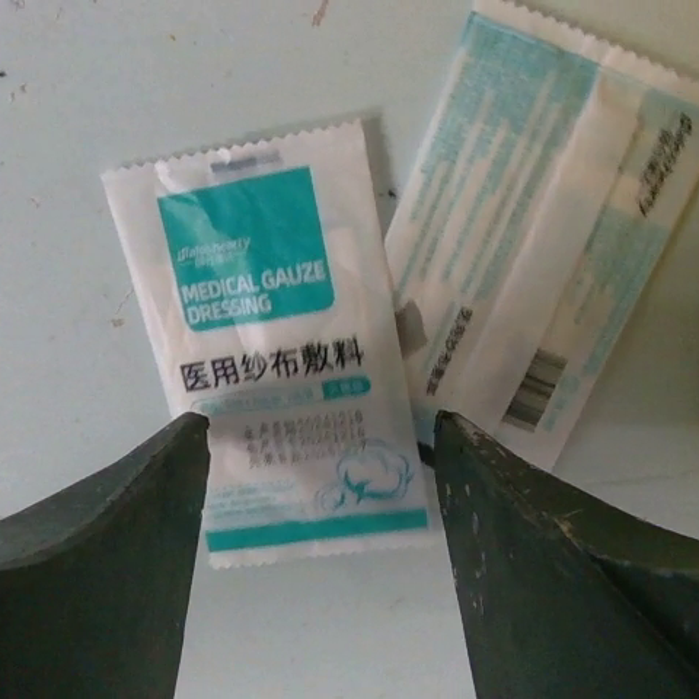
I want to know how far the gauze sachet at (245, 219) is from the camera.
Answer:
141 millimetres from the camera.
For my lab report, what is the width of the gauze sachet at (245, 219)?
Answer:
58 millimetres or so.
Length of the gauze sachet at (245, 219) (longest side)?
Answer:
Around 104 millimetres long.
